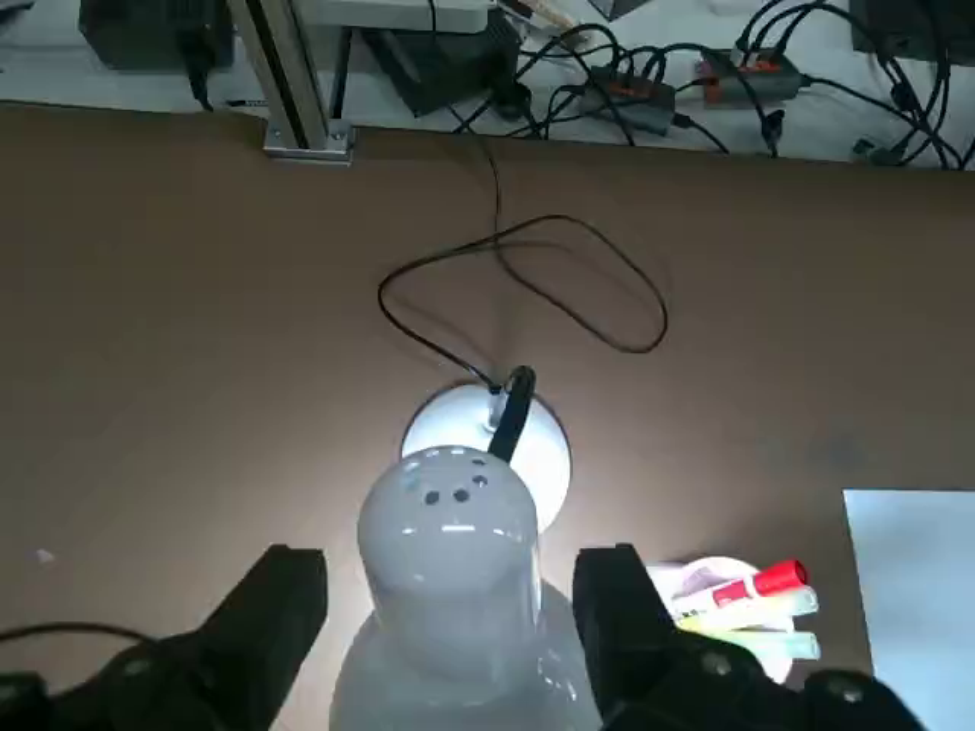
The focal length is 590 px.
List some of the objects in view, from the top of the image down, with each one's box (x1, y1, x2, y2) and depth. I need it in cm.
white desk lamp: [331, 446, 600, 731]; 15.5 cm
white paper sheet: [844, 490, 975, 731]; 49.5 cm
white cup: [647, 556, 795, 684]; 39.6 cm
red marker: [670, 560, 807, 617]; 36.3 cm

